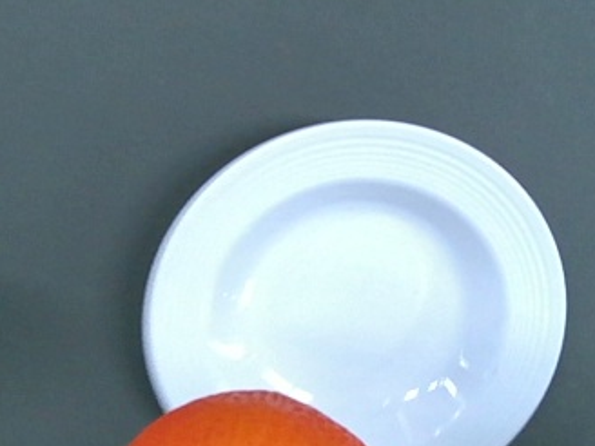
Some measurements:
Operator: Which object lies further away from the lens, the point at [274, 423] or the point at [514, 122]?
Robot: The point at [514, 122]
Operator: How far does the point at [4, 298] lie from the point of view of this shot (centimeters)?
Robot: Approximately 38.2 centimeters
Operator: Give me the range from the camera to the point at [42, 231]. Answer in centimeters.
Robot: Approximately 37.4 centimeters
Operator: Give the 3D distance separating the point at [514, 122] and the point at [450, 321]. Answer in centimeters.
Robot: Approximately 11.1 centimeters
